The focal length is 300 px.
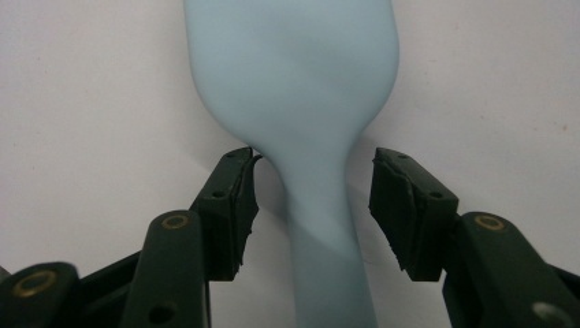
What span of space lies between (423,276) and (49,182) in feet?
0.491

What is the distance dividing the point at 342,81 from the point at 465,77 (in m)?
0.079

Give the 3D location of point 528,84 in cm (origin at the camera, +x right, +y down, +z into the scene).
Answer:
(10.5, -3.6, 12.9)

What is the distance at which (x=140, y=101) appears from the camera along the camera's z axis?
13.4 cm

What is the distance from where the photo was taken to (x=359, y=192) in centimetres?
12.3

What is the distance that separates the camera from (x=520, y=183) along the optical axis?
0.121 m

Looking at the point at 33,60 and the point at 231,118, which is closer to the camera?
the point at 231,118

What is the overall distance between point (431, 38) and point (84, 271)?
0.596 ft

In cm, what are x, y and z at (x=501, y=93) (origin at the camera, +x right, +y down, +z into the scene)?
(9.3, -3.1, 12.9)

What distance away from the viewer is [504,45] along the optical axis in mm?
133

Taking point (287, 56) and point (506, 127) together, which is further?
point (506, 127)

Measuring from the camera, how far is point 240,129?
0.290 ft

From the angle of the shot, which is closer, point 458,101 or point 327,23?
point 327,23

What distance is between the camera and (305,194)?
3.52 inches

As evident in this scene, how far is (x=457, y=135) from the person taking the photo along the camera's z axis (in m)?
0.126

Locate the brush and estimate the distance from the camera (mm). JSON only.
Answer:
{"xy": [294, 75], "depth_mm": 86}

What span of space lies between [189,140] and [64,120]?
0.059m

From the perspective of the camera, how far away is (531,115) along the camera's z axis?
0.127m
